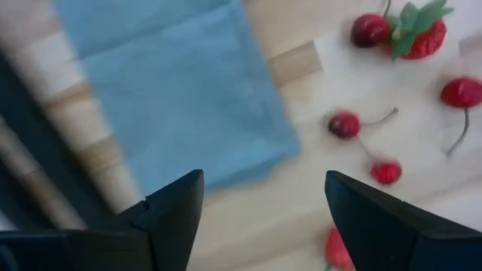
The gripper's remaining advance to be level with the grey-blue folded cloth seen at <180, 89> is 7.9cm.
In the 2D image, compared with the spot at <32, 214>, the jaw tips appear higher.
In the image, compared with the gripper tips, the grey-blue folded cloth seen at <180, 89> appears higher.
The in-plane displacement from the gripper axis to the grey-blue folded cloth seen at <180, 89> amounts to 5.5cm left and 2.8cm up.
